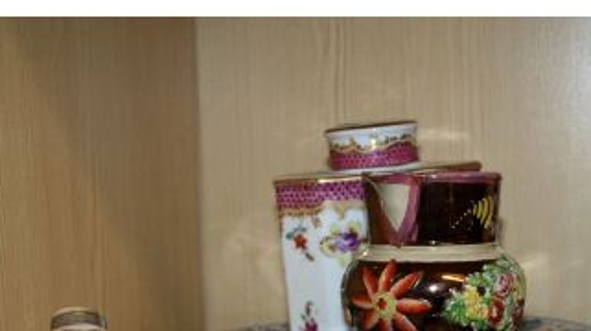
1. What is the true length of the man's hat, not its size in pixels?
0.029 meters end to end.
2. Where along the depth axis is the man's hat, counting from the camera?
Estimated at 0.868 meters.
